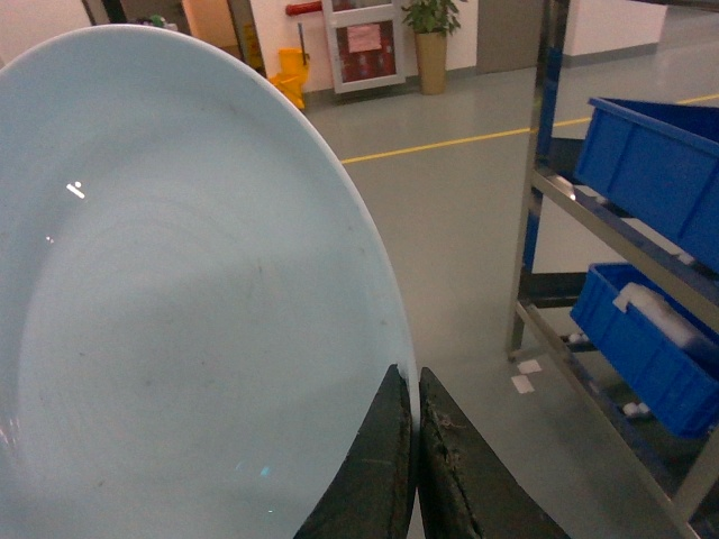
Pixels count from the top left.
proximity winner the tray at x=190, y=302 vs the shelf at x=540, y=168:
the tray
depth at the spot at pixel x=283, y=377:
5 in
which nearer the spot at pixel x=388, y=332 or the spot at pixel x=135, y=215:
the spot at pixel x=388, y=332
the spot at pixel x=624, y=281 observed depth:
47 in
